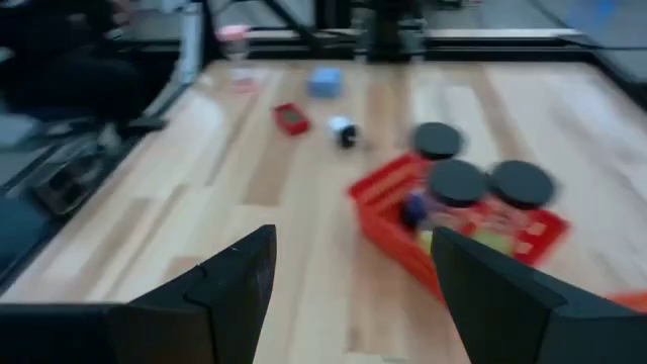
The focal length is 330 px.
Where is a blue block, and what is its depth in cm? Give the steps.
Pixel: (325, 82)
Edges: (308, 82), (340, 82)
Size in pixels = 340 − 308 = 32 px
Physical size ≈ 5.1 cm
Depth = focal length × physical size ÷ size in pixels = 330 × 5.1 ÷ 32 = 52.6 cm
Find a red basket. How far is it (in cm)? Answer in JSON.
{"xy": [378, 192], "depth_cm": 32.7}
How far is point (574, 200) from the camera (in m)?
0.355
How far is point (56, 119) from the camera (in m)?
1.188
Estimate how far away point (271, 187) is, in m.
0.392
